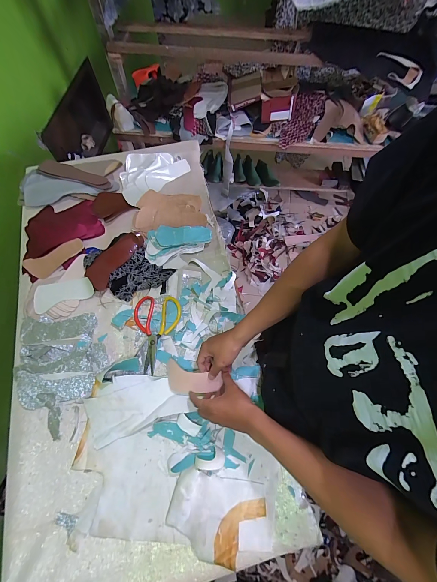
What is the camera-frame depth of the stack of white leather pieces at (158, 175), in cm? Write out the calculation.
Opposite edges: (124, 199), (186, 160)
True size across the view ≈ 24.8 cm
Apparent size = √((186 − 124)² + (199 − 160)²) = 73 px
Focal length ≈ 250 px
Distance = focal length × true size / apparent size = 250 × 24.8 / 73 = 84.9 cm
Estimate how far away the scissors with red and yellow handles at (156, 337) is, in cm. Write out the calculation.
Opposite edges: (178, 301), (143, 373)
True size across the view ≈ 21.0 cm
Apparent size = √((178 − 143)² + (373 − 301)²) = 80 px
Distance = focal length × true size / apparent size = 250 × 21.0 / 80 = 65.6 cm
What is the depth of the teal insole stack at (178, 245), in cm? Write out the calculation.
Opposite edges: (145, 255), (211, 230)
True size across the view ≈ 21.4 cm
Apparent size = √((211 − 145)² + (255 − 230)²) = 71 px
Distance = focal length × true size / apparent size = 250 × 21.4 / 71 = 75.4 cm
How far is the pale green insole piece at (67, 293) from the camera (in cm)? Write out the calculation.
Opposite edges: (33, 303), (91, 283)
True size across the view ≈ 17.0 cm
Apparent size = √((91 − 33)² + (303 − 283)²) = 61 px
Distance = focal length × true size / apparent size = 250 × 17.0 / 61 = 69.7 cm
